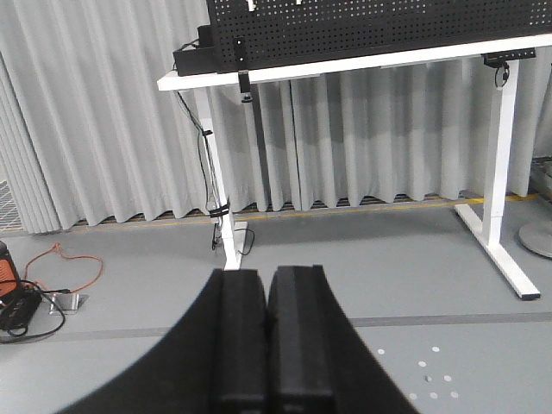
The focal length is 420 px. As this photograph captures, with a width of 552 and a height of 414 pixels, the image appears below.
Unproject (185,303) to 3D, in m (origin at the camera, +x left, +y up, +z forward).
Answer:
(0.305, -0.423, 1.582)

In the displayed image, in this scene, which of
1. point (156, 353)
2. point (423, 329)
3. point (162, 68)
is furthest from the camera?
point (162, 68)

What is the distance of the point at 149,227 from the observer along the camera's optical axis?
86.47 inches

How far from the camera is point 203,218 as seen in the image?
217.9 centimetres

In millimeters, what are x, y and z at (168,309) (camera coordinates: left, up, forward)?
(362, -441, 1568)

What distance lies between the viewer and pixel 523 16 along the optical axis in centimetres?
114.4

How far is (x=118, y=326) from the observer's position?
1514 mm

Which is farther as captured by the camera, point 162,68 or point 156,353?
point 162,68

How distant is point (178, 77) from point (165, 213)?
3.815 feet

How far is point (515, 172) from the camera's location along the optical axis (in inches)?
78.61

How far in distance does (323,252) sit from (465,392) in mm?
783

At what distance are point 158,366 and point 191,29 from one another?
1.993 metres

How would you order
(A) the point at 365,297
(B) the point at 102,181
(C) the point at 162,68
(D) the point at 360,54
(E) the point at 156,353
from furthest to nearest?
1. (B) the point at 102,181
2. (C) the point at 162,68
3. (A) the point at 365,297
4. (D) the point at 360,54
5. (E) the point at 156,353

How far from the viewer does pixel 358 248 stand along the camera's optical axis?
1.798 meters

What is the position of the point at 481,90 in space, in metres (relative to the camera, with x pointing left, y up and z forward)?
(-0.953, 0.443, 1.897)

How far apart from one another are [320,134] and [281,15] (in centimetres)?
87.3

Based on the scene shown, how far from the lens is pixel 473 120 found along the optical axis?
197.2 cm

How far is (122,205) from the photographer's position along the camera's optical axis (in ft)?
7.383

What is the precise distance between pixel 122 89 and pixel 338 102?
1.017 m

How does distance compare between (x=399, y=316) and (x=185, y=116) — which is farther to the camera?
(x=185, y=116)

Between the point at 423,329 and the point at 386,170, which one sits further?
the point at 386,170

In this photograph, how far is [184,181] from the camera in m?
2.199

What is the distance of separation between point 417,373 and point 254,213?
1161 millimetres
